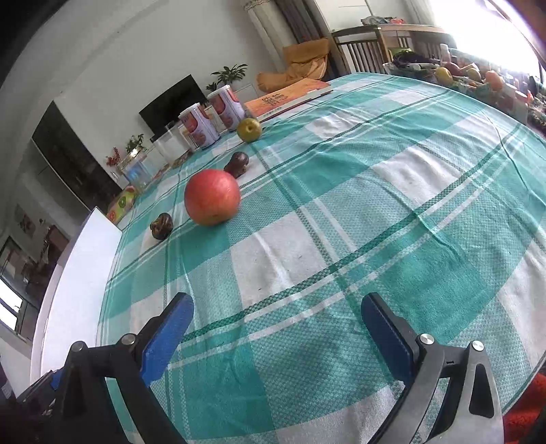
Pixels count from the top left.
Q: How far off is the surface at (328, 100) from whoever took this picture? [meters] Return JSON.
A: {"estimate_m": 0.37}
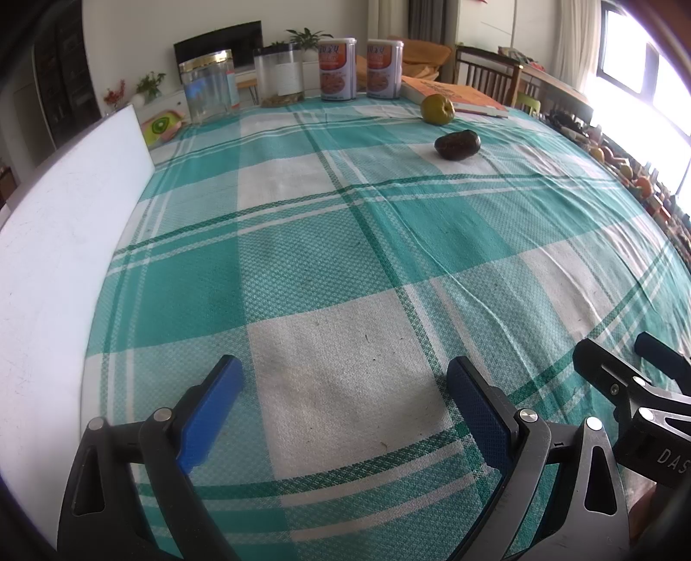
Q: How far off is the surface at (450, 421) from whoever took this picture? [meters] Return JSON.
A: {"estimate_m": 0.10}
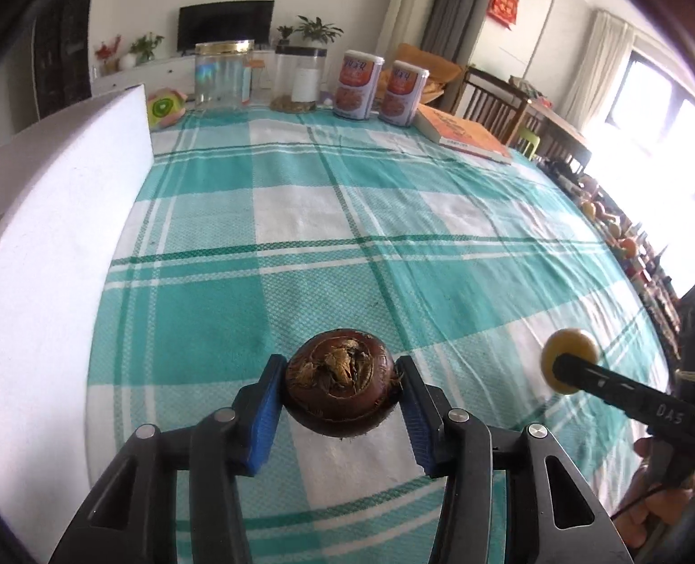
Q: How far off is the surface at (145, 357) from whoever took this picture? [meters] Return JSON.
A: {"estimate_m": 0.12}
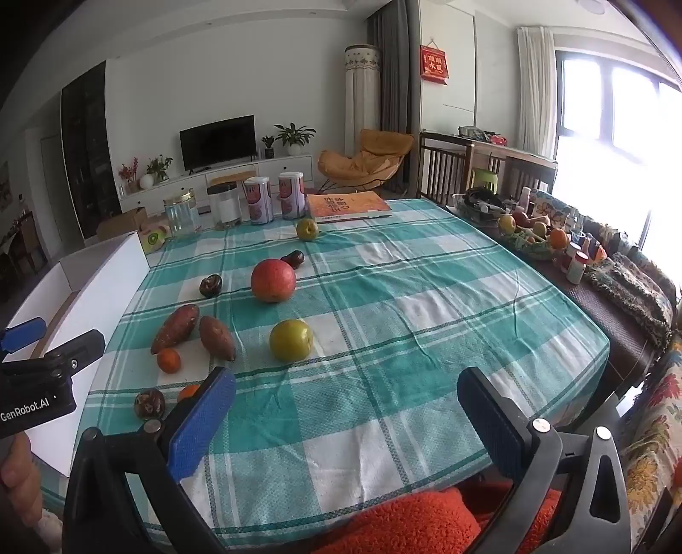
Q: How far off is the surface at (268, 149) from whoever took this picture? [meters] Return JSON.
A: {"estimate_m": 2.49}
